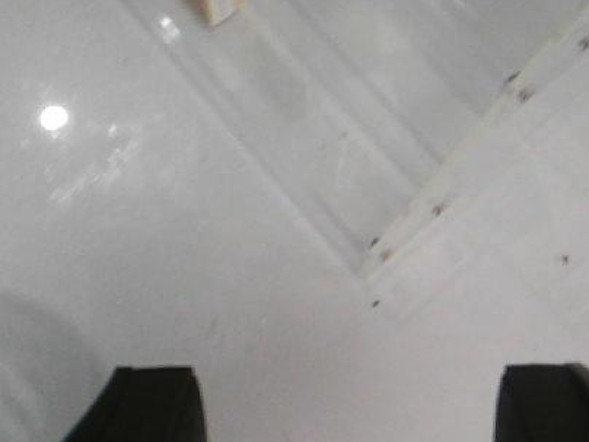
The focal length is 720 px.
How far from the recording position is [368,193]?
33.2 cm

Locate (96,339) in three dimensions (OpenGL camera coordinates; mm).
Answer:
(-84, -50, -311)

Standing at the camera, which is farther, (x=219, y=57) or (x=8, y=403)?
(x=219, y=57)

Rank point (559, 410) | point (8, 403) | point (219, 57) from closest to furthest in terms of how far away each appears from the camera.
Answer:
point (559, 410) → point (8, 403) → point (219, 57)

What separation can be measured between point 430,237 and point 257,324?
88 mm

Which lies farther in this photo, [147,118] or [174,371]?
[147,118]

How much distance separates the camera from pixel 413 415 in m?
0.299

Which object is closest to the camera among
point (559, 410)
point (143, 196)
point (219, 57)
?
point (559, 410)

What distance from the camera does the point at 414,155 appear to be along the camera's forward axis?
0.338 metres

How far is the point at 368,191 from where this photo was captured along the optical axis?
332 mm

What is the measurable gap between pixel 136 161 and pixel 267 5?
0.341 feet

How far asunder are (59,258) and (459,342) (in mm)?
179

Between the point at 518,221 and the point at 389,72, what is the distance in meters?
0.096

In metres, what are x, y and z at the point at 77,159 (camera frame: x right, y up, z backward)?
(-0.099, 0.028, -0.338)

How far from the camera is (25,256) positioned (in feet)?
1.060

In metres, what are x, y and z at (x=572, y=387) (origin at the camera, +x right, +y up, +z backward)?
(0.040, -0.024, -0.102)

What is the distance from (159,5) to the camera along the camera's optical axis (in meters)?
0.364

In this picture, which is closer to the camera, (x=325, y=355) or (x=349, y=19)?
(x=325, y=355)

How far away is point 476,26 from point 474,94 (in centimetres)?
3.9

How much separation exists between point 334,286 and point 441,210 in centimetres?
6.0

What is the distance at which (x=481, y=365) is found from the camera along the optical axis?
12.03 inches

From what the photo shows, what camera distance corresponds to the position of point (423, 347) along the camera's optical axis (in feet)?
1.012

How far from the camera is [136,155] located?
0.339 m
